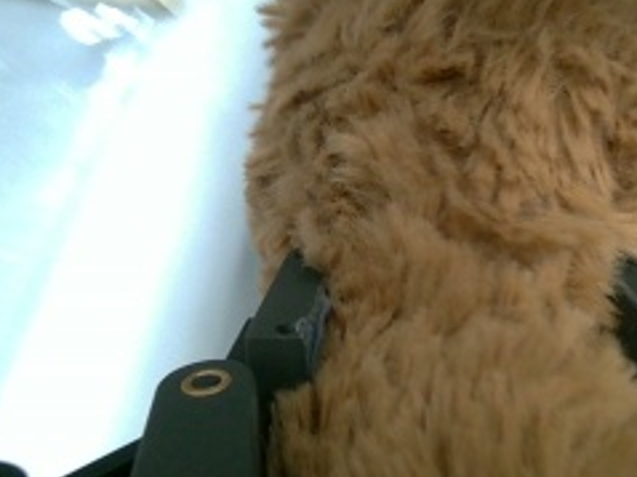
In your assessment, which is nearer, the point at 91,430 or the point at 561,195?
the point at 561,195

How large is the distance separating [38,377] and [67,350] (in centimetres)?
1.2

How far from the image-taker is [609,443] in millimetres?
66

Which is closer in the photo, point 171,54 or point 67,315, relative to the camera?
point 67,315

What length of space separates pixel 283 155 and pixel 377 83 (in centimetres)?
2.5

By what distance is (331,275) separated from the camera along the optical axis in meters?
0.09

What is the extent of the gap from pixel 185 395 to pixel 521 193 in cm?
5.7

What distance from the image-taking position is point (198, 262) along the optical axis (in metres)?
0.21

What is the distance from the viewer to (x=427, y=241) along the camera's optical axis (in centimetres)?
8.8

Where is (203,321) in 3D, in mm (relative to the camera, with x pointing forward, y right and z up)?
(205, -38, -28)

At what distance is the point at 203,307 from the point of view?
0.21 m

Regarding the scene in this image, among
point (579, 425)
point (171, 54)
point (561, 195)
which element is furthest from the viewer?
point (171, 54)

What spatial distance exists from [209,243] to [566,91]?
0.483 feet

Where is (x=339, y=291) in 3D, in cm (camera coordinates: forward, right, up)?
(8.9, 0.4, -0.8)

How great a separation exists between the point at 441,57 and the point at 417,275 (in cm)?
4.5

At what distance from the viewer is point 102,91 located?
0.813ft

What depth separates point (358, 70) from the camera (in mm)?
114

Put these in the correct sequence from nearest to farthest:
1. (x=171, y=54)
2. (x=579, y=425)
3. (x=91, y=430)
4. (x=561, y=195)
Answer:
(x=579, y=425)
(x=561, y=195)
(x=91, y=430)
(x=171, y=54)

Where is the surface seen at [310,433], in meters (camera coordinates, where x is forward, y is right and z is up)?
(0.074, -0.001, -0.025)

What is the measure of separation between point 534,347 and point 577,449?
1.4cm

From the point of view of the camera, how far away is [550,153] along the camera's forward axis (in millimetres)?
91

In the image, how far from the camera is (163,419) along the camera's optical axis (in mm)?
66
